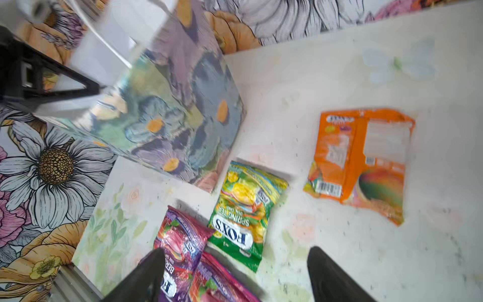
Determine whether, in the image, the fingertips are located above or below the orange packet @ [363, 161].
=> The fingertips appear below the orange packet @ [363, 161] in the image.
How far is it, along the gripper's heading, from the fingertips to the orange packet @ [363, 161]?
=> Only counting the approach direction, the orange packet @ [363, 161] is forward of the fingertip plane by 0.163m.
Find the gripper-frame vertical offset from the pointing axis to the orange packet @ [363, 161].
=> The gripper's vertical error to the orange packet @ [363, 161], expressed in its own frame, is 0.030m down.
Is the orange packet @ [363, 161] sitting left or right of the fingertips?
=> Aligning the TCP with the orange packet @ [363, 161] requires a shift to the right.
